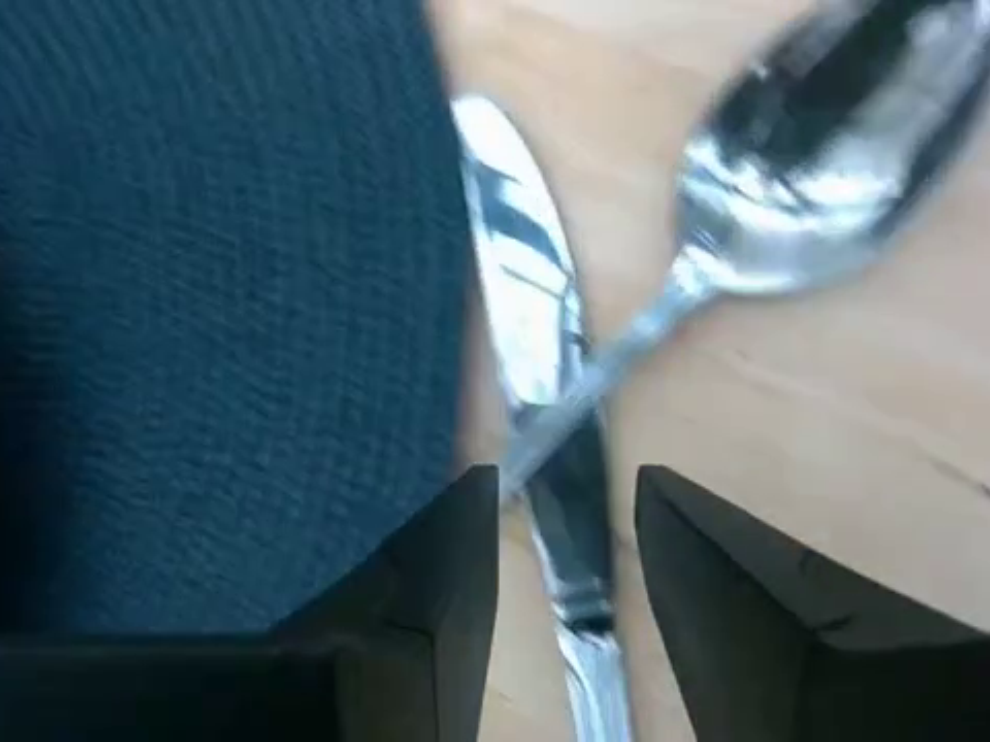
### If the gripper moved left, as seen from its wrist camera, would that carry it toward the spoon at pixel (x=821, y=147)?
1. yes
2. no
2.

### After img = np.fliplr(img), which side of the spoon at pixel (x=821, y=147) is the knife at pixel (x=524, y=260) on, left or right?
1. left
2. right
2.

